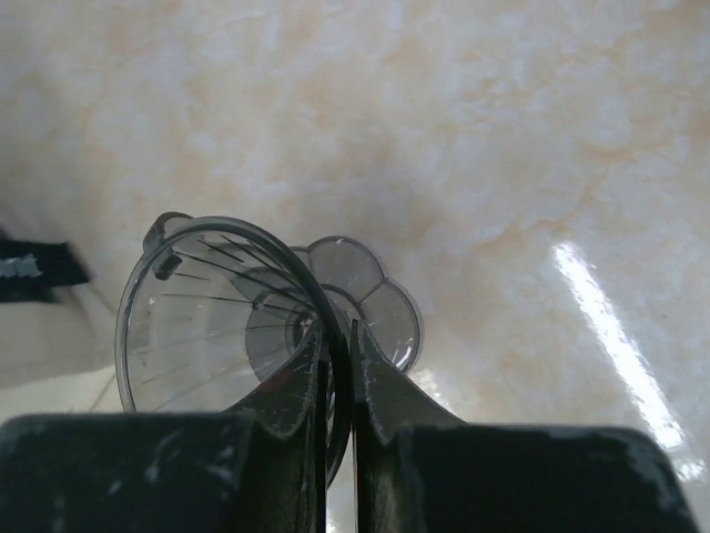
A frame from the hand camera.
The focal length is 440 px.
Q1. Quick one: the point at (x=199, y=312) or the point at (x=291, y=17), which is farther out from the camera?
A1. The point at (x=291, y=17).

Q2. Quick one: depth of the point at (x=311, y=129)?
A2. ~11.0 in.

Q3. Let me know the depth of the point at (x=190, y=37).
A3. ~12.1 in.

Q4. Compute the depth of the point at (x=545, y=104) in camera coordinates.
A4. ~9.3 in.

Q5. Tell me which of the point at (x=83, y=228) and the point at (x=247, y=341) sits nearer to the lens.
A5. The point at (x=247, y=341).

